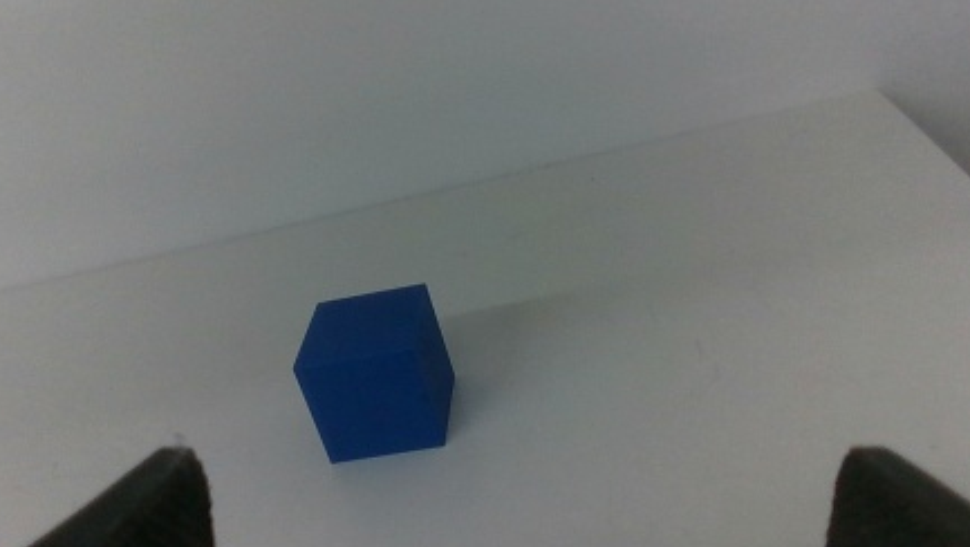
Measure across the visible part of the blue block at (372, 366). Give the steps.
True size: about 6.7 cm
Edges: (360, 297), (389, 454)
Size in the image = sqrt((389 - 360)^2 + (454 - 297)^2) = 160 px
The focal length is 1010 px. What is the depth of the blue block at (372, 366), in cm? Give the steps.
Depth = focal length * true size / size in the image = 1010 * 6.7 / 160 = 42.3 cm
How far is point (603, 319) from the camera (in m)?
0.479
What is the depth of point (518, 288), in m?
0.522
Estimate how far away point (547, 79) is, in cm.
62.3
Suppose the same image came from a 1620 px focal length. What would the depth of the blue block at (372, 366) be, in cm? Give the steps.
Depth = focal length * true size / size in the image = 1620 * 6.7 / 160 = 67.8 cm
